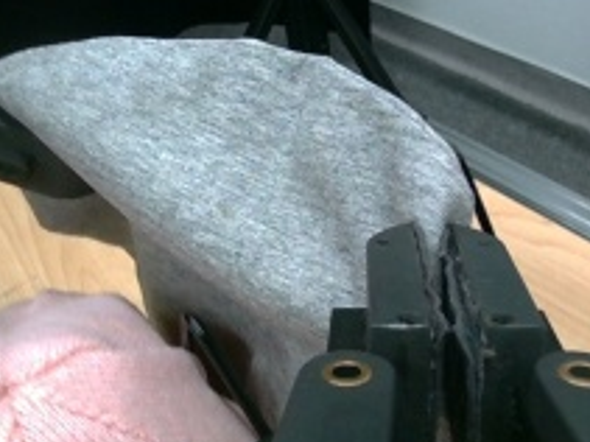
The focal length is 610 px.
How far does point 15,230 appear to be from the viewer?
459mm

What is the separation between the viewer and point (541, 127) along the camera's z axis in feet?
4.493

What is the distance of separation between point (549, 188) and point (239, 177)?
47.63 inches

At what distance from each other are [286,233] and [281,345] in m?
0.033

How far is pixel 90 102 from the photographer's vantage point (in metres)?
0.166

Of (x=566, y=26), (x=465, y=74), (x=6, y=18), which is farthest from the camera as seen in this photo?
(x=465, y=74)

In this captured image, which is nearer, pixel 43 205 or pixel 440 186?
pixel 440 186

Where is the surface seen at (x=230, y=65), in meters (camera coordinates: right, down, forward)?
(-0.015, -0.038, 0.155)

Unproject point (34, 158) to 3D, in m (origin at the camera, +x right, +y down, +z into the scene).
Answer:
(-0.074, -0.018, 0.188)

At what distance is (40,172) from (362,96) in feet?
0.356

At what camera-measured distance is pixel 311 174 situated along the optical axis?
5.23 inches

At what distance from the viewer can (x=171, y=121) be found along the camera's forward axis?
6.19 inches

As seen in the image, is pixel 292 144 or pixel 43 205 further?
pixel 43 205

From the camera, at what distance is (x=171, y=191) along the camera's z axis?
148 mm

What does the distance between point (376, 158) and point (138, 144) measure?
0.063 metres

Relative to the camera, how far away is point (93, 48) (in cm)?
17.3

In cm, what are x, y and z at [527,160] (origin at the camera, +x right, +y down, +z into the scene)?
(51.6, -13.4, 129.6)

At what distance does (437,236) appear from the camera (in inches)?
4.56

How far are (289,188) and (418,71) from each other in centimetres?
156.2

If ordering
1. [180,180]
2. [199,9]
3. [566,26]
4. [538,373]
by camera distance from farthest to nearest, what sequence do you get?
[199,9], [566,26], [180,180], [538,373]

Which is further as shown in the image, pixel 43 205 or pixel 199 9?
pixel 199 9

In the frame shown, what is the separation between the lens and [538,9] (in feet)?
4.377

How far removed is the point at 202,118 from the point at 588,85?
4.597ft
